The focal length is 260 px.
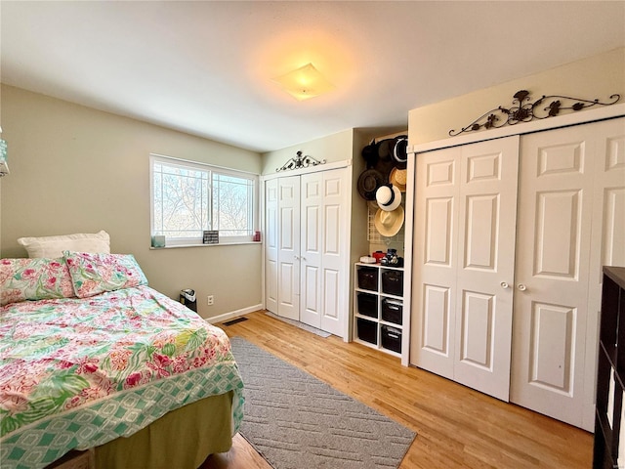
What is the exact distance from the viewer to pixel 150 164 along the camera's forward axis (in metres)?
2.85

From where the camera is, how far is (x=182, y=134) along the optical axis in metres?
3.05

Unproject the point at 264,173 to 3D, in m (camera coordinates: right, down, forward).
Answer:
(-0.73, -0.92, 3.89)

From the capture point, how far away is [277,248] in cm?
372

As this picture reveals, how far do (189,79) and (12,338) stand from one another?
6.14ft

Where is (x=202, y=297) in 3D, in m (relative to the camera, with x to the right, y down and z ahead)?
(-1.39, 0.80, 3.27)

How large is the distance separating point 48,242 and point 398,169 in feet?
10.4

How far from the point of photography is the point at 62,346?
3.95ft

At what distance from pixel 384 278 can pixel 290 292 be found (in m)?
1.40

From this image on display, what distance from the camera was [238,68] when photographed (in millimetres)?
1780

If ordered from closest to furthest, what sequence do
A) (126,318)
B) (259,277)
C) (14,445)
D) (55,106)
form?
(14,445) → (126,318) → (55,106) → (259,277)

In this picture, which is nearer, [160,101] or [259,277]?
[160,101]

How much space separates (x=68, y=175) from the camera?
2316 mm

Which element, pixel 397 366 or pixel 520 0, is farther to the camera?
pixel 397 366

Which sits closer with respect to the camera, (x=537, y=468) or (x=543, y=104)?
(x=537, y=468)

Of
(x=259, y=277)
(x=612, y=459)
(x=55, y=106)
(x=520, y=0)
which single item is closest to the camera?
(x=612, y=459)

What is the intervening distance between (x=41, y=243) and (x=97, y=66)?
4.64 feet

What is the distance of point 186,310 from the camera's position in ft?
5.84

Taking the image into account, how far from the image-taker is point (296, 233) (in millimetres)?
3449

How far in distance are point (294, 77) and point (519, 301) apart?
7.31 ft

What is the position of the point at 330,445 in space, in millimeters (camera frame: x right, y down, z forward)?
(109, 1266, 1554)

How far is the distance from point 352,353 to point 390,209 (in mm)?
1533

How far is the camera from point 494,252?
197 centimetres
